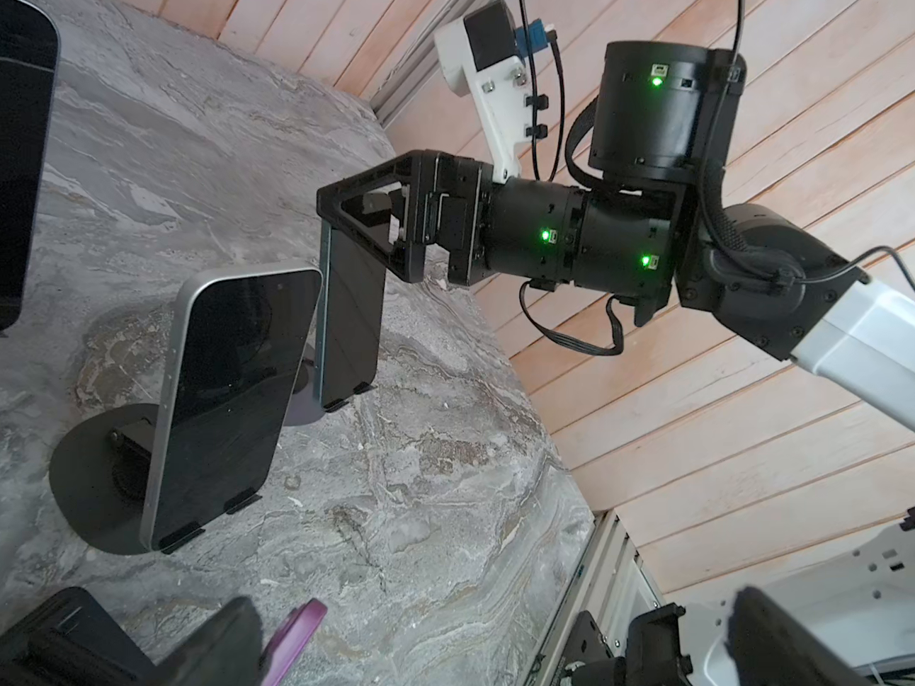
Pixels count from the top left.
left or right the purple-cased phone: Left
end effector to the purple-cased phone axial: 35 millimetres
